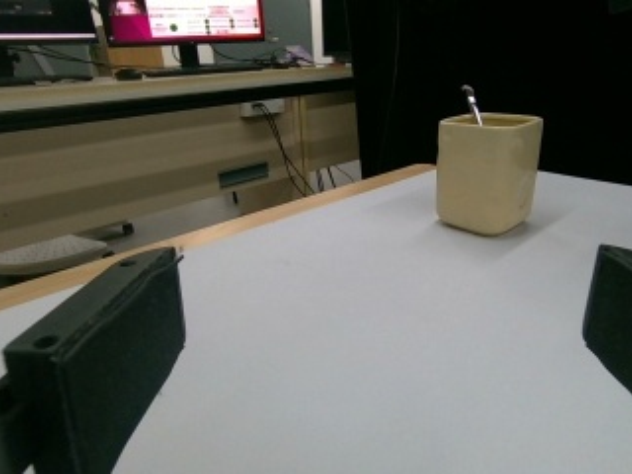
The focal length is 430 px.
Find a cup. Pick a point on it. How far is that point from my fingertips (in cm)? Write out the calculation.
Where the fingertips would meet: pixel (372, 265), depth ≈ 11.4 cm
Cup: pixel (488, 153), depth ≈ 39.6 cm
Ahead = object depth - fingertip depth = 39.6 - 11.4 = 28.2 cm
Right of the fingertips ≈ 13.1 cm
Down from the fingertips ≈ -8.5 cm
Distance = sqrt(ahead^2 + right^2 + down^2) = sqrt(28.2^2 + 13.1^2 + (-8.5)^2) = 32.2 cm
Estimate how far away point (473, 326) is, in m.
0.296
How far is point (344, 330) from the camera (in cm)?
29.8
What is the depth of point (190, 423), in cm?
22.8
